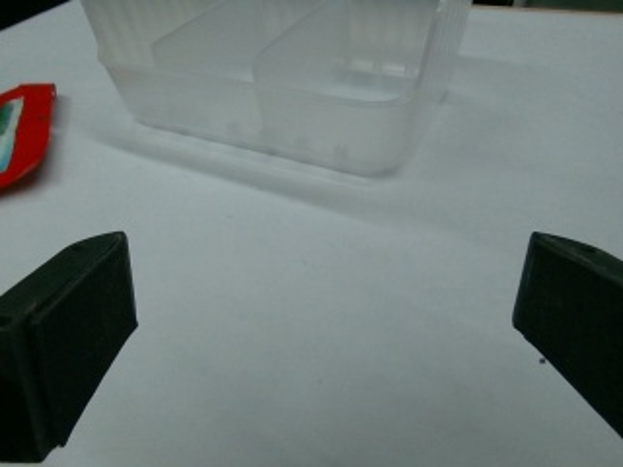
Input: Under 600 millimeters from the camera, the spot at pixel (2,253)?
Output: Yes.
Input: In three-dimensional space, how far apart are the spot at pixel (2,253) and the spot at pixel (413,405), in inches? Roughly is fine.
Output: ~9 inches.
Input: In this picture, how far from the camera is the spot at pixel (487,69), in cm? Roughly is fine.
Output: ~33 centimeters.
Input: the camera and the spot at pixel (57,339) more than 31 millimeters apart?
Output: Yes.
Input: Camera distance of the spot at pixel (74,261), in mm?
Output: ~75 millimeters.
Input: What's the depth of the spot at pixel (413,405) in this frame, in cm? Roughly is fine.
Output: ~16 centimeters.
